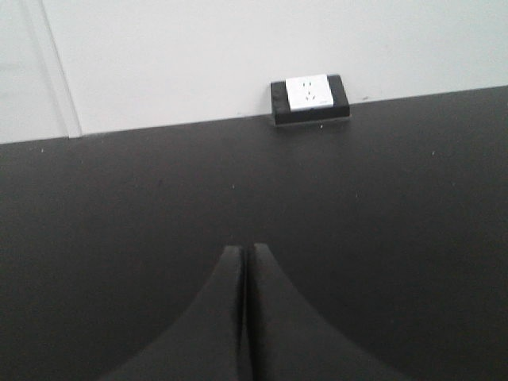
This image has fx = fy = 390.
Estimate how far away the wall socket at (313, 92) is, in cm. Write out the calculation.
Physical size ≈ 8.5 cm
Opposite edges: (288, 95), (330, 90)
Size in pixels = sqrt((330 - 288)^2 + (95 - 90)^2) = 42 px
Distance from the camera = focal length * physical size / size in pixels = 390 * 8.5 / 42 = 78.9 cm
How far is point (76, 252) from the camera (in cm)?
44.4
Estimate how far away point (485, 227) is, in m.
0.399
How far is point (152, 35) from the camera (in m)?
0.789
